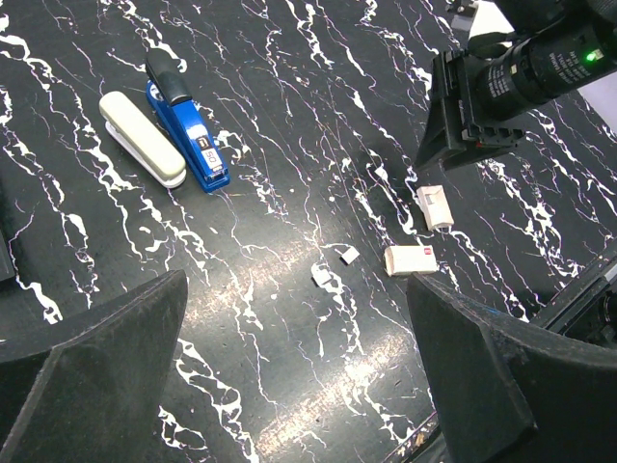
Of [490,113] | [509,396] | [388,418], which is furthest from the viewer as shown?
[388,418]

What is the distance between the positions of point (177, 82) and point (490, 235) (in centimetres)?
42.0

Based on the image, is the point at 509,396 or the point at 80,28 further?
the point at 80,28

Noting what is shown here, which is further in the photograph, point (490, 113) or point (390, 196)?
point (390, 196)

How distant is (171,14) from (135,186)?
0.25m

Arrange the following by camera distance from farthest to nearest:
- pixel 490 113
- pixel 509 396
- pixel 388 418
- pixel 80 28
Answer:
pixel 80 28 > pixel 388 418 > pixel 490 113 > pixel 509 396

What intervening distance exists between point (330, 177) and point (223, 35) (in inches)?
9.36

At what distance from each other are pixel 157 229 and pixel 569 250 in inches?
21.03

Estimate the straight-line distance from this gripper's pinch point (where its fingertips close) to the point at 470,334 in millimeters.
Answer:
71

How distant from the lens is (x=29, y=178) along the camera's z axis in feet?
1.24

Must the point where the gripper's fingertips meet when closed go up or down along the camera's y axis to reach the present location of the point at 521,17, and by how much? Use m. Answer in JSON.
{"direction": "up", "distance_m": 0.183}

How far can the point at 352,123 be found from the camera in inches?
19.48

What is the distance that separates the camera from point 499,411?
0.08m

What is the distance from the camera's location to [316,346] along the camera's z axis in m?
0.39

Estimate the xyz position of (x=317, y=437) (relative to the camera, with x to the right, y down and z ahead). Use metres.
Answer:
(0.016, 0.197, 0.365)

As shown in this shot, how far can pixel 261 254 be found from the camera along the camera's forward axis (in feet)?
1.34

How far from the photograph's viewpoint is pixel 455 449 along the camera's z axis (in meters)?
0.10

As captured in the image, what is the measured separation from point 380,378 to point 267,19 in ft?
1.58

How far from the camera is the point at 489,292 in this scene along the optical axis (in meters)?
0.46

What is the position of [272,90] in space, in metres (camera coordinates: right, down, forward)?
(-0.037, -0.185, 0.482)

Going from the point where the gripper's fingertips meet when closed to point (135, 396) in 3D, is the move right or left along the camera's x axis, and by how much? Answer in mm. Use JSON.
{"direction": "left", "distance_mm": 44}

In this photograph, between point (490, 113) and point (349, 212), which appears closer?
point (490, 113)

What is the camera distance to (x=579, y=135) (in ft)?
1.95

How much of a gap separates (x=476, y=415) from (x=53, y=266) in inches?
15.21

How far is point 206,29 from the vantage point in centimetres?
48.9

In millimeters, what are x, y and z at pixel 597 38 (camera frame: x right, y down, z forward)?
(213, -141, 269)

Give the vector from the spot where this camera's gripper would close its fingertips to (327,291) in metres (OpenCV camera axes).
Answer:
(0.030, 0.044, 0.265)
